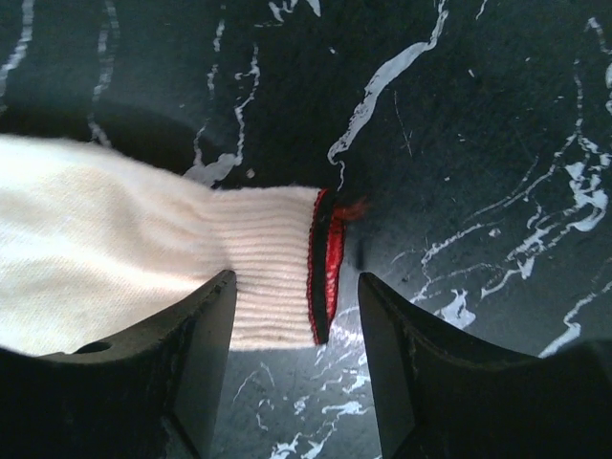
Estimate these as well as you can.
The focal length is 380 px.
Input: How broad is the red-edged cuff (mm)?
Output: 12 mm
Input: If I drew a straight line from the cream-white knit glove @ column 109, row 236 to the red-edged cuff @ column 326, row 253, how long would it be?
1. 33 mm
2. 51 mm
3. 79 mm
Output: 3
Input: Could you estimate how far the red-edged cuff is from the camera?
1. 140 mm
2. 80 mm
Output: 1
